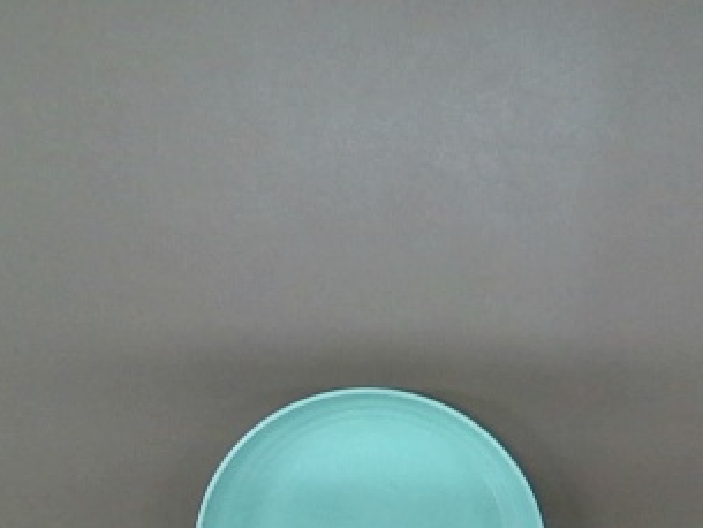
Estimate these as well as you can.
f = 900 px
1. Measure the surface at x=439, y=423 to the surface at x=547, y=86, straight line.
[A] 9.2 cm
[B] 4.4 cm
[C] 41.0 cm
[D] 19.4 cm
D
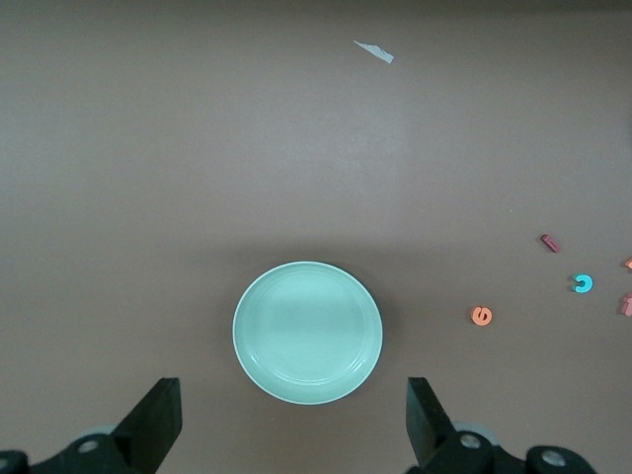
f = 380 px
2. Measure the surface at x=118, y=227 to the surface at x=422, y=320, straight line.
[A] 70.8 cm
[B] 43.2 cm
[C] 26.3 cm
B
